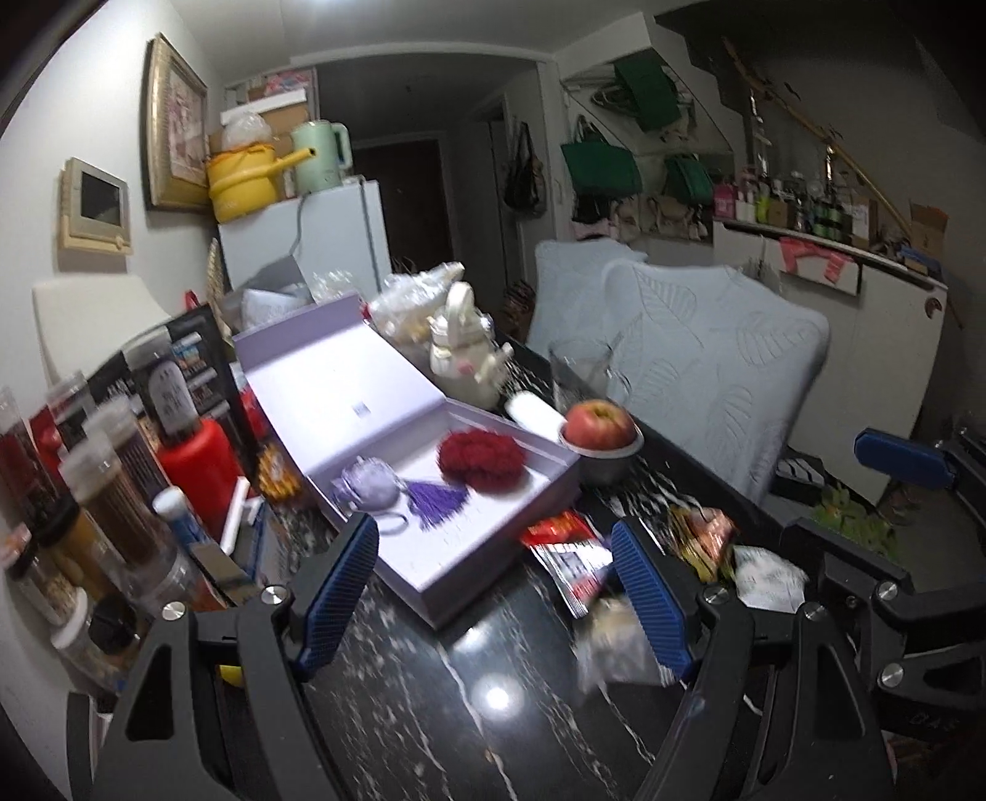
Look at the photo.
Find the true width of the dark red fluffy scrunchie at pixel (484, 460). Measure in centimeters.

6.8 cm

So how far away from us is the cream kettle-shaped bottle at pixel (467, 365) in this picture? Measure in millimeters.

523 mm

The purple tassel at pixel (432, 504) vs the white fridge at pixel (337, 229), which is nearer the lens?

the purple tassel

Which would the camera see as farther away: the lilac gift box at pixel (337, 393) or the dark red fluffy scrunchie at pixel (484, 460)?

the lilac gift box

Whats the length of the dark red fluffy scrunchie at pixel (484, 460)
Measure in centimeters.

10.3 cm

